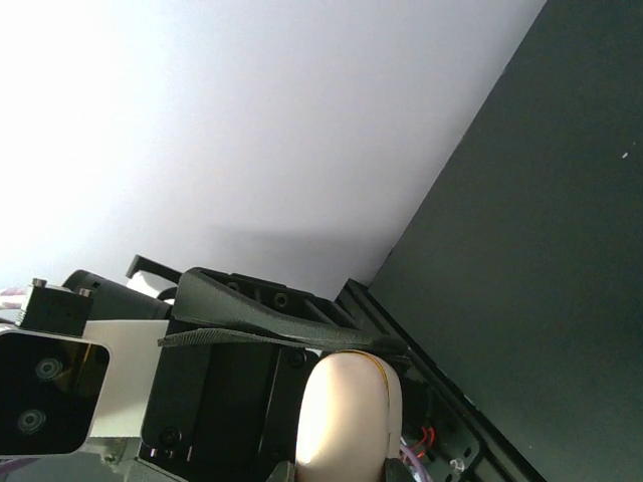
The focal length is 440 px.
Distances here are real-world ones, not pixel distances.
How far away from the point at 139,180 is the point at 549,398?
1.877 ft

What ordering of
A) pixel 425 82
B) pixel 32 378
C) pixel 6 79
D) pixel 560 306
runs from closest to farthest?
pixel 32 378
pixel 560 306
pixel 6 79
pixel 425 82

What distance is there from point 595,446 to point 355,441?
1.185ft

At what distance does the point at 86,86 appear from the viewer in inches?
22.13

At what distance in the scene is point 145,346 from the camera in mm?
183

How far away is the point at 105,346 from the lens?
0.565ft

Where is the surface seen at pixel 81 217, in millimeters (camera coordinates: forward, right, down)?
(616, -337, -33)

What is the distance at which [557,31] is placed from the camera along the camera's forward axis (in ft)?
2.038

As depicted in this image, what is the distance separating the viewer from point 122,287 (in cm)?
25.5

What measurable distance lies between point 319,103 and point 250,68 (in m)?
0.112

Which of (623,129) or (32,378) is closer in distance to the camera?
(32,378)

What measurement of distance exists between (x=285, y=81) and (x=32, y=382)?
0.555 metres

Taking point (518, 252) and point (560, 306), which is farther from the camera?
point (518, 252)

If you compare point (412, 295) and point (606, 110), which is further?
point (412, 295)

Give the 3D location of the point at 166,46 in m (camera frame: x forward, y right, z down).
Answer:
(0.573, -0.204, -0.255)

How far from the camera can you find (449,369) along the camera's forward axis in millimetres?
523

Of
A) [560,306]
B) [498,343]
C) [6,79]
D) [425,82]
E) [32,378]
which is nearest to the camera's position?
[32,378]

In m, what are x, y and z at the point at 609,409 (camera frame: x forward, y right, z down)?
(0.360, 0.244, 0.143)

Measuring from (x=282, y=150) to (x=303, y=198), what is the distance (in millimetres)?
84

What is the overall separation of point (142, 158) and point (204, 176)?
8.8 cm

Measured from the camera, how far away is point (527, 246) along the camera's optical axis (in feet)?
1.649

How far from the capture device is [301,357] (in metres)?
0.189

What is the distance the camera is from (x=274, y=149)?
65.9cm
